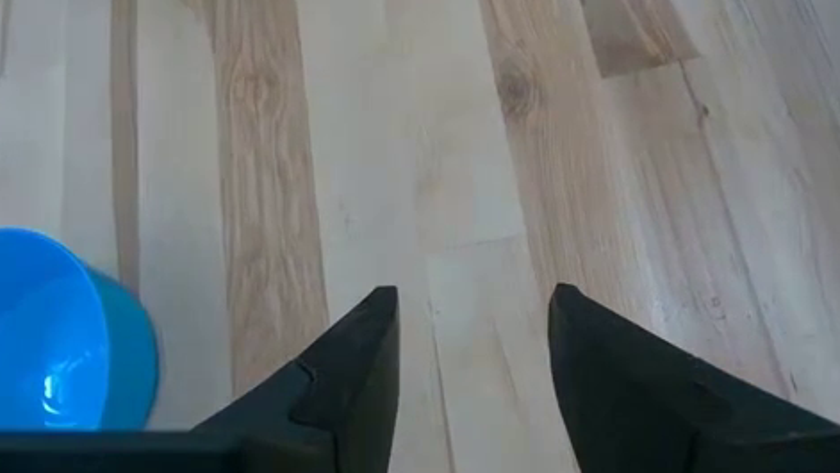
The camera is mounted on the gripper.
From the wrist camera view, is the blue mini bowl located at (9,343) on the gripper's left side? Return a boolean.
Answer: true
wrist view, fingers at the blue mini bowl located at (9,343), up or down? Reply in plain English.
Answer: Seen from the hand camera, aiming at the blue mini bowl located at (9,343) calls for a shift down.
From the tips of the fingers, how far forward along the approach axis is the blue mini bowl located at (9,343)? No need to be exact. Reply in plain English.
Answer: The along-axis distance from the fingertips to the blue mini bowl located at (9,343) works out to 131 mm.
